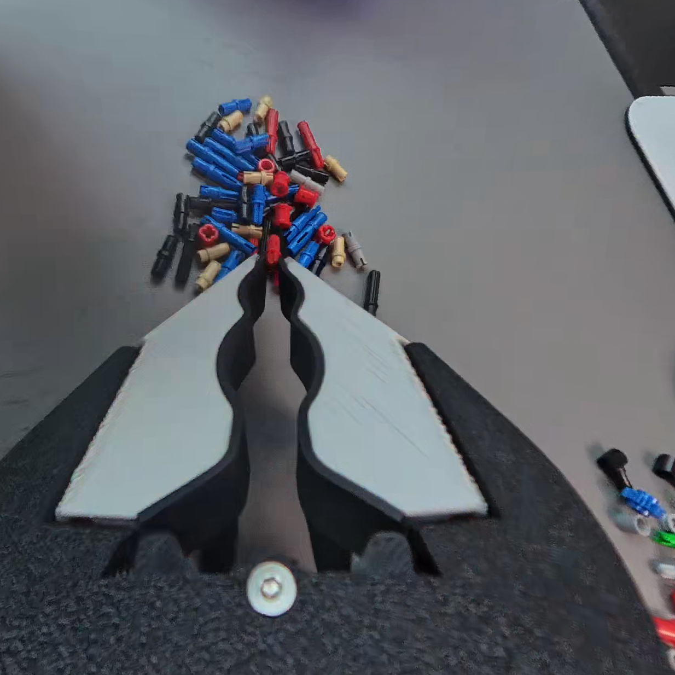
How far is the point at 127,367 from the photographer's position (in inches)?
3.35

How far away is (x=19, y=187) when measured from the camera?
0.140 m

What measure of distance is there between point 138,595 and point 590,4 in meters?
0.425

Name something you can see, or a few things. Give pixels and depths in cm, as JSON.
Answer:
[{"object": "counter", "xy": [461, 132], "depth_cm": 23.5}]

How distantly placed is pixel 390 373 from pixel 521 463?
0.088ft

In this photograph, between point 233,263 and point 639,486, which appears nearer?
point 233,263

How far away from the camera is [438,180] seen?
218mm

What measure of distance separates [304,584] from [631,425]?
212 mm

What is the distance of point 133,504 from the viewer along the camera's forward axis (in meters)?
0.063

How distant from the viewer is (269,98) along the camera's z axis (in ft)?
0.614

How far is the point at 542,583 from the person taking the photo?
0.063 meters

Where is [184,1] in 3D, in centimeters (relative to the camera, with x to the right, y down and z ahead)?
(-7.4, -16.0, 18.9)

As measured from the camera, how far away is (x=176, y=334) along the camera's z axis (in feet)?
0.313

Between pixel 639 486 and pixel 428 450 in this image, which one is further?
pixel 639 486

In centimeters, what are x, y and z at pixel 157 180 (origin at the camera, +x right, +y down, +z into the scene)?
(-7.2, -6.3, 16.1)

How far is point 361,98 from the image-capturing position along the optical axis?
215mm
